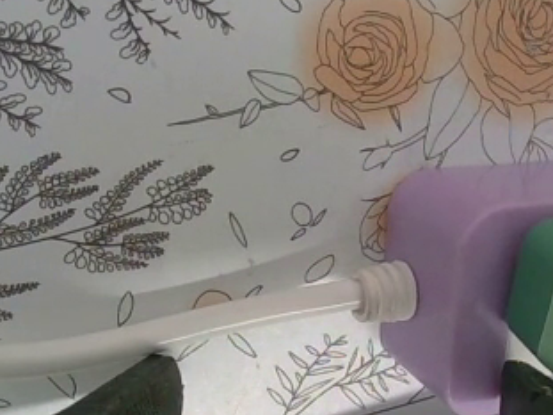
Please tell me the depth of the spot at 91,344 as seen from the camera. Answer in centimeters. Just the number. 14.6
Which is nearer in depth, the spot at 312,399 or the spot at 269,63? spot at 269,63
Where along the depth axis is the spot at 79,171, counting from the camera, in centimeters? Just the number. 13.8
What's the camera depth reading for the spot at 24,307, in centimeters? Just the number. 14.1
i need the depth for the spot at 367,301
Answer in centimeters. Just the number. 15.0
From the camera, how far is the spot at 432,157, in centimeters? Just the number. 16.2
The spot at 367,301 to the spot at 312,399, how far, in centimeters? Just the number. 3.4
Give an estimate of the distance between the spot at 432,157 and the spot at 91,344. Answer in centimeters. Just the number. 8.6
